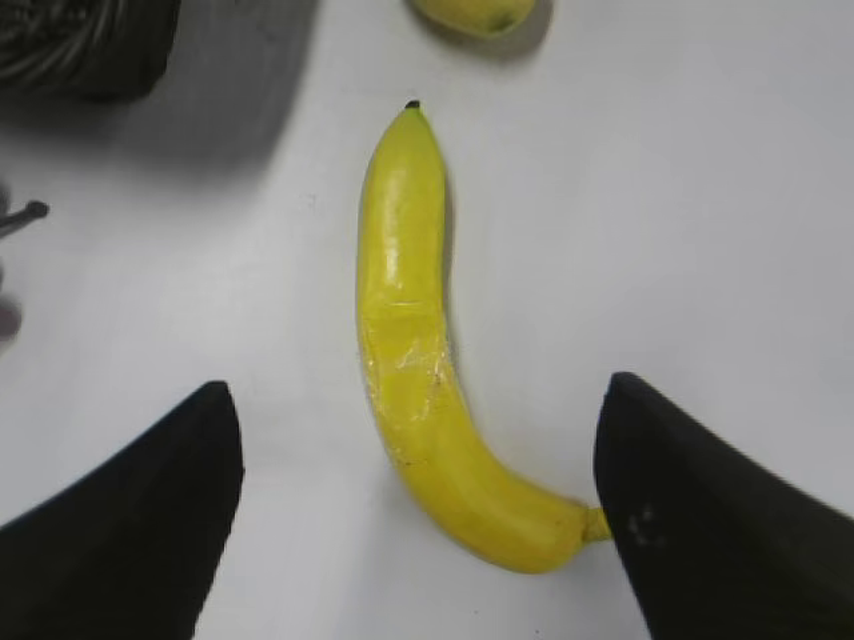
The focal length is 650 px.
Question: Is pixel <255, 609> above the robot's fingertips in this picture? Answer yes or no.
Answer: No.

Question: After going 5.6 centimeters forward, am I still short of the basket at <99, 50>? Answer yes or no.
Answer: Yes.

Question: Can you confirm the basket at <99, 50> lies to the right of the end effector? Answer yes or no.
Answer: No.

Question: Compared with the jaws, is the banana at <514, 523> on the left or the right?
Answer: Right.

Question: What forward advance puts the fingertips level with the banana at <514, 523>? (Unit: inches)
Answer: 2.7 inches.

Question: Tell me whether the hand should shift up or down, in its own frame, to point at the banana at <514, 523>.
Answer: Down.

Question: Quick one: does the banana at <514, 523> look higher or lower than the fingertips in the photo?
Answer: Lower.

